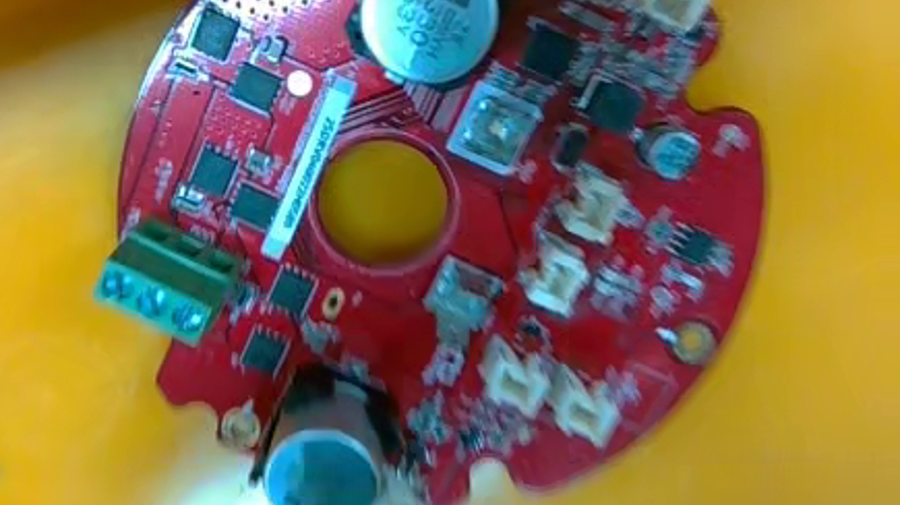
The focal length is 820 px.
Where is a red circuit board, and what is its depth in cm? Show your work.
Position in the image: (280, 13)
Edge pixels: (152, 67), (737, 304)
Span in pixels = sqrt((737 - 152)**2 + (304 - 67)**2) = 631 px
True span ~ 8.9 cm
Depth = focal length * true span / span in pixels = 820 * 8.9 / 631 = 11.6 cm
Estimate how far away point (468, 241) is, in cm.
11.4
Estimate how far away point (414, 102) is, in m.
0.109
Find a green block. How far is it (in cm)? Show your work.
Position in the image: (176, 284)
Edge pixels: (113, 251), (223, 306)
Span in pixels = sqrt((223 - 113)**2 + (306 - 251)**2) = 123 px
True span ~ 1.6 cm
Depth = focal length * true span / span in pixels = 820 * 1.6 / 123 = 10.7 cm
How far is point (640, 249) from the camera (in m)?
0.114
